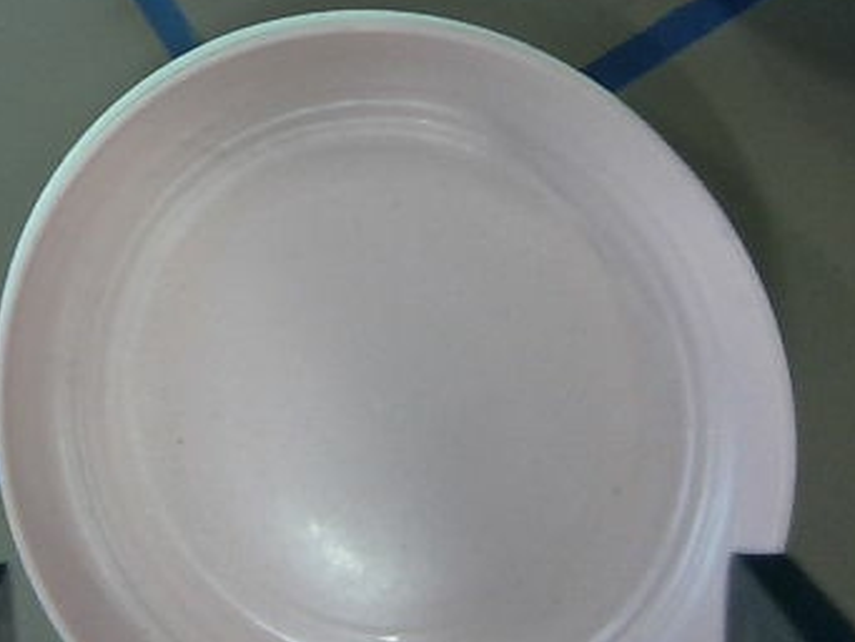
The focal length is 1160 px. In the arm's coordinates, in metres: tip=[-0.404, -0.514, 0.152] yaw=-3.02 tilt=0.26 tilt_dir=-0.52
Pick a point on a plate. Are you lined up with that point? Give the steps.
Plate: at (397, 420)
Going straight down, the gripper lands at: (445, 400)
Error right in the image: about -0.014 m
Error up in the image: about -0.005 m
Image right, in the arm's axes = (cos(yaw), sin(yaw)) = (cos(-3.02), sin(-3.02)) = (-0.993, -0.121)
Image up, in the arm's axes = (-sin(yaw), cos(yaw)) = (0.121, -0.993)
Move = error right * image right + error up * image up = -0.014 * (-0.993, -0.121) + (-0.005) * (0.121, -0.993) = (0.013, 0.007) m
Target = tip + move = (-0.404, -0.514) + (0.013, 0.007) = (-0.391, -0.507) m
Distance to move = sqrt(0.013^2 + 0.007^2) = 0.015 m
Lined up (within 0.02 m)? 0.015 < 0.02, so yes
